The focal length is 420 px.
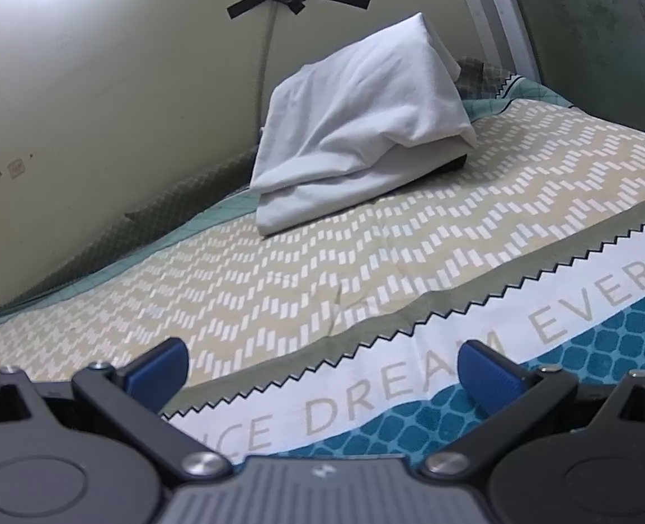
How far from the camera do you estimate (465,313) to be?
0.173 meters

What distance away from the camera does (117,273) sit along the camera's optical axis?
0.467 meters

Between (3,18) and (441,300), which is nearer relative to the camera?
(441,300)

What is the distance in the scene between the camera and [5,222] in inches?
21.26

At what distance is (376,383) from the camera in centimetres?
16.0

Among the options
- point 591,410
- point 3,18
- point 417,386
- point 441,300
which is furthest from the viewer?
point 3,18

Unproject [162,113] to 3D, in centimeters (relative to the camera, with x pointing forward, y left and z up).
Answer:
(51.0, 21.9, 20.1)

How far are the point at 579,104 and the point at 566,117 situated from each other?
133 millimetres

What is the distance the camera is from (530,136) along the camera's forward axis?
0.999 ft

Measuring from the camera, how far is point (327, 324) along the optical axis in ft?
0.673

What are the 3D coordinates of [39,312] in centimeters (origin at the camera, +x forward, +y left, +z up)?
(48.0, 39.5, -7.4)

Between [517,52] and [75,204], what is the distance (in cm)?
66.3

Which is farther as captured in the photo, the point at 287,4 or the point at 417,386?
the point at 287,4

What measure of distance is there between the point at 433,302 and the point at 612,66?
347 mm

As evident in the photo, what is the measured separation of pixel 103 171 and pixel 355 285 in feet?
1.555

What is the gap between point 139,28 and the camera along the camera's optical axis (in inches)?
17.99

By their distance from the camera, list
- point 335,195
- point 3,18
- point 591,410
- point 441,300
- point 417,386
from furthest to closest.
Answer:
1. point 3,18
2. point 335,195
3. point 441,300
4. point 417,386
5. point 591,410

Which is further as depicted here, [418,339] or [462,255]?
[462,255]

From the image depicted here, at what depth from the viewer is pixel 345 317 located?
0.668 feet

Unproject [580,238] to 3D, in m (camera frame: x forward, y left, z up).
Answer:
(0.174, -0.126, 0.010)

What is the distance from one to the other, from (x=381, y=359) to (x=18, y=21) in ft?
2.192

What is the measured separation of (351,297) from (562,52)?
40.1 centimetres

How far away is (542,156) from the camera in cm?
26.2
